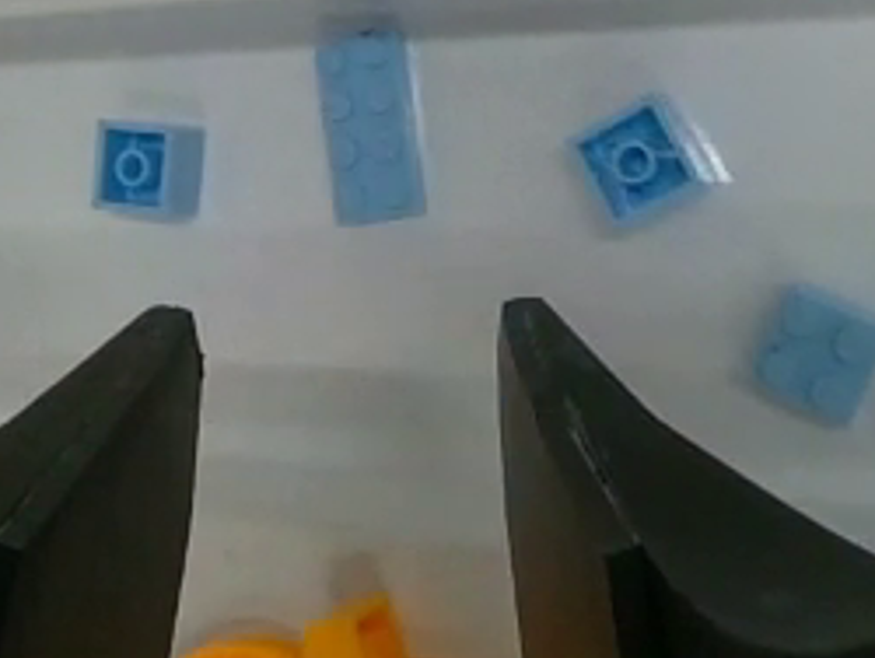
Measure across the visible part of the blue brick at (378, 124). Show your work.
Actual size: about 1.6 cm
Edge pixels: (327, 132), (414, 120)
Apparent size = sqrt((414 - 327)^2 + (132 - 120)^2) = 88 px
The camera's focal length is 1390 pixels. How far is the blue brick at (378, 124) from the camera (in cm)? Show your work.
Depth = focal length * actual size / apparent size = 1390 * 1.6 / 88 = 25.3 cm
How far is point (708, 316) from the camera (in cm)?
21.4
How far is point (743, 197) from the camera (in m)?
0.21
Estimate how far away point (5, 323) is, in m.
0.27
